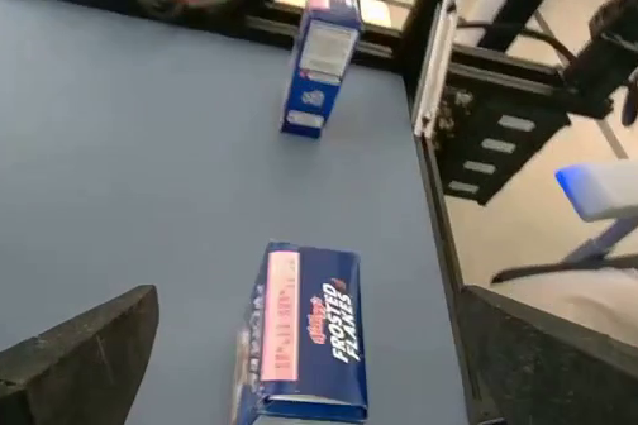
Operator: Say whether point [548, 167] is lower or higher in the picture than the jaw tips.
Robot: Point [548, 167] is higher in the picture.
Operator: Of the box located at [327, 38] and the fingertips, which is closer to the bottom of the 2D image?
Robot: The fingertips are closer to the bottom edge than the box located at [327, 38].
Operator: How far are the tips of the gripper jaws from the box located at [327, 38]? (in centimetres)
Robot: I'd put it at 27.5 cm.
